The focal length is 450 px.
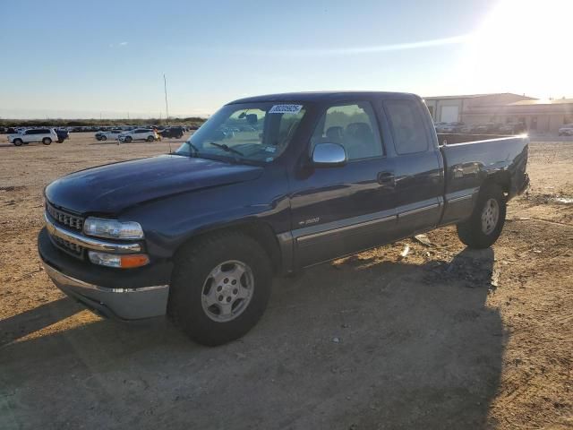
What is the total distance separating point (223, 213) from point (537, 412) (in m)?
2.45

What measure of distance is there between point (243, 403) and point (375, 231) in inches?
85.3

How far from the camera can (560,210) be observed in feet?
27.0

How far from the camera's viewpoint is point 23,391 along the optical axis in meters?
3.03

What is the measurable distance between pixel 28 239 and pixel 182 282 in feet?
14.8

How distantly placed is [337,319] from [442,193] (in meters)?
2.02

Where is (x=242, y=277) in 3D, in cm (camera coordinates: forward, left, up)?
(363, 36, -51)

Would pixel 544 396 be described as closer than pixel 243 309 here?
Yes

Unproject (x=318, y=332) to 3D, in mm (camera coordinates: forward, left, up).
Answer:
(3863, -275, -1017)

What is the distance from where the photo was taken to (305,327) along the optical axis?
3969 millimetres

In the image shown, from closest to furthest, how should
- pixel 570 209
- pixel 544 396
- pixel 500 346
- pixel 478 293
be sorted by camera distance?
pixel 544 396
pixel 500 346
pixel 478 293
pixel 570 209

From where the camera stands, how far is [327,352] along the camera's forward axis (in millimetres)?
3537

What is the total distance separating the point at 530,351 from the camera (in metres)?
3.50

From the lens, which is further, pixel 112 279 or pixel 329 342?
pixel 329 342

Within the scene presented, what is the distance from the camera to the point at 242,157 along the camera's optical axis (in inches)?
156

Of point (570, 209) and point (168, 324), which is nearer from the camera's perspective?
point (168, 324)

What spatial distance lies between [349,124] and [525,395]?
267 cm

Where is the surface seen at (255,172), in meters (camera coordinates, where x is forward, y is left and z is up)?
(3.59, 0.25, 0.34)

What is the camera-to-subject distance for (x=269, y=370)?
3.29 m

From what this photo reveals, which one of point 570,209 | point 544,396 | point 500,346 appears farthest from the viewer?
point 570,209

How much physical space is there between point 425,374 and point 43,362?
2.85m

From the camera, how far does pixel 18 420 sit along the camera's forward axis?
2.73 m

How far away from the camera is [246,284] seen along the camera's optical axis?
3.65 meters
